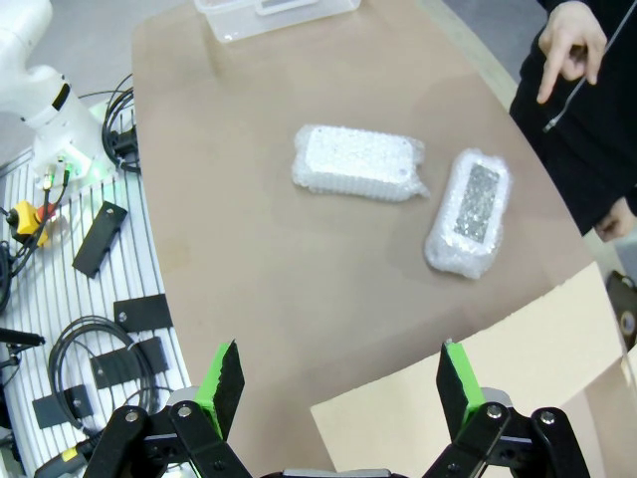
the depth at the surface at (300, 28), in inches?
Roughly 23.5 inches.
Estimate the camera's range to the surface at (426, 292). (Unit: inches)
Close to 17.2 inches.
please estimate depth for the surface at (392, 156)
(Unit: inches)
I'd estimate 17.4 inches.
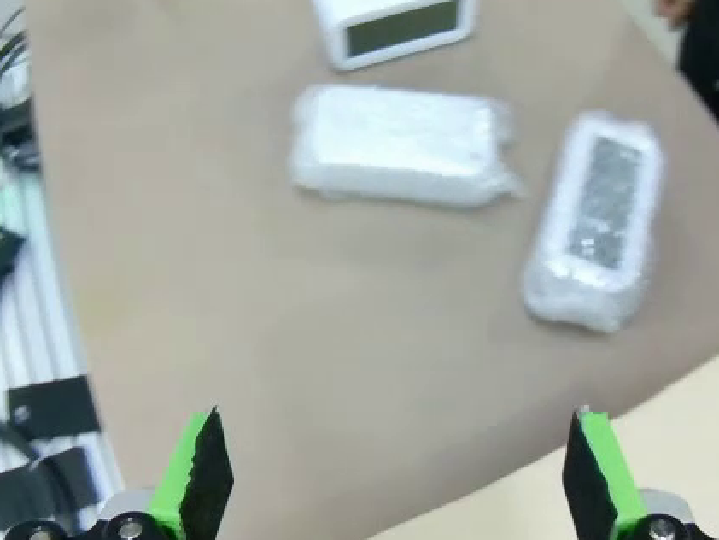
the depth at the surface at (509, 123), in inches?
Roughly 19.4 inches.
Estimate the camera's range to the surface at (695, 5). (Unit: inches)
Close to 24.6 inches.
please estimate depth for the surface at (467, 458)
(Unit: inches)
I'd estimate 16.5 inches.
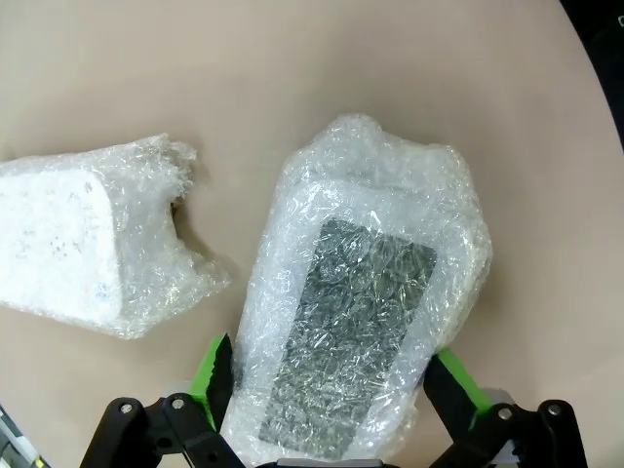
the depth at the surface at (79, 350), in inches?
Roughly 8.3 inches.
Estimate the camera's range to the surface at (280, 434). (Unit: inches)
Close to 5.5 inches.
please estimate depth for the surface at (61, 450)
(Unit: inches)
I'd estimate 10.2 inches.
